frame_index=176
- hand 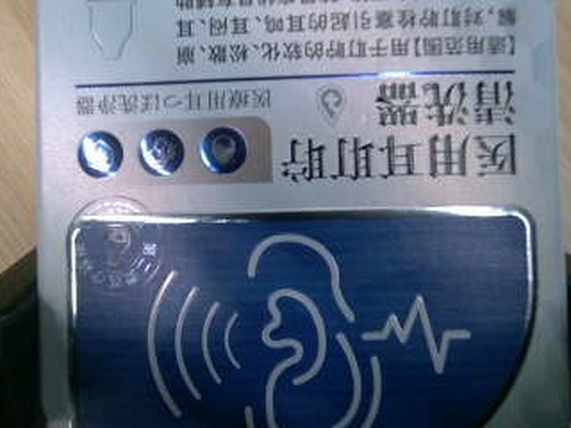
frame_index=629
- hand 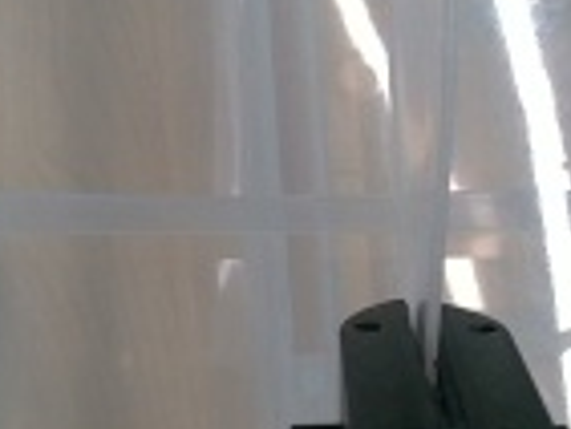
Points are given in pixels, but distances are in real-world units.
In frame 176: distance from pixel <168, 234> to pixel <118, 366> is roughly 22 millimeters
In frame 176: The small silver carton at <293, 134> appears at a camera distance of 60 millimeters.
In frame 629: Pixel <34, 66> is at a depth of 283 millimeters.
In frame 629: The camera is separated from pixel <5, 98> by 278 millimeters.
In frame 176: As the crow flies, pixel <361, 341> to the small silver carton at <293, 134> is 34 millimeters.
